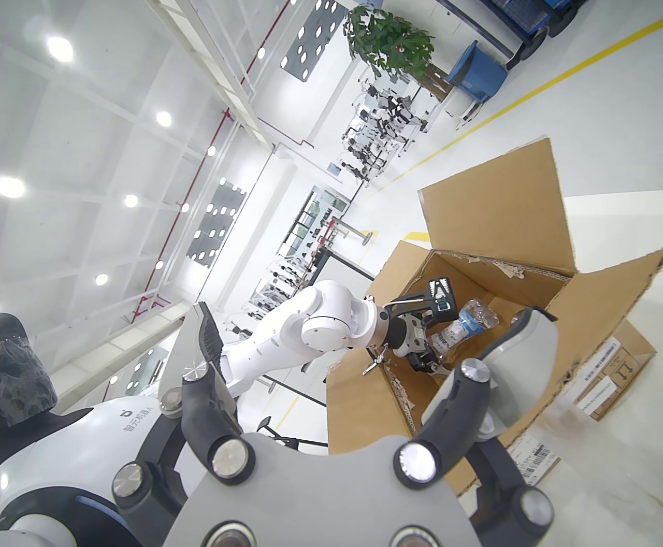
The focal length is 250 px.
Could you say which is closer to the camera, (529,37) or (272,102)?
(529,37)

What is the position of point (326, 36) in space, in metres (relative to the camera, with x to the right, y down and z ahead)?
(0.066, -4.493, 4.348)

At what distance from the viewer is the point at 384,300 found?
0.565 metres

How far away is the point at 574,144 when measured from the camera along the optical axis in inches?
50.40

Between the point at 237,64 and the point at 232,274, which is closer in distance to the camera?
the point at 237,64

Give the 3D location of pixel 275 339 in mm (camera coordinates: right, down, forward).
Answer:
(-77, 102, 403)

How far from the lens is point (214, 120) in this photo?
4657 millimetres

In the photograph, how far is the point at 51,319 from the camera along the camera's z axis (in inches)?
135.48

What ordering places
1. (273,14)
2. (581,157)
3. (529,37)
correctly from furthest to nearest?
(273,14) → (529,37) → (581,157)

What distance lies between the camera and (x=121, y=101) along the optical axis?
2.931 meters

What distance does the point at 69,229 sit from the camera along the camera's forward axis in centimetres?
315.2

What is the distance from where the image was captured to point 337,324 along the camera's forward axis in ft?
1.195

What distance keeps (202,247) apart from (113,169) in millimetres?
2398

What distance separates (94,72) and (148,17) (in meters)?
0.957

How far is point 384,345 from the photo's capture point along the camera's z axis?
0.411m

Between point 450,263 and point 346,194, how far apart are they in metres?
5.079

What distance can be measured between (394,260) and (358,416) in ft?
1.210

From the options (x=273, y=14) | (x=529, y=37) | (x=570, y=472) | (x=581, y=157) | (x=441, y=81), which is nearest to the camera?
(x=570, y=472)

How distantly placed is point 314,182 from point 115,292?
4.272 m

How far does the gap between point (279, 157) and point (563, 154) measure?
15.561ft

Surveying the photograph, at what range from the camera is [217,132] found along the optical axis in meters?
4.776

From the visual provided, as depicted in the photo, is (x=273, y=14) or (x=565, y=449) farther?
(x=273, y=14)

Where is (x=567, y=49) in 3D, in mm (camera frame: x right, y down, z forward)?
(1938, -1809, 1683)
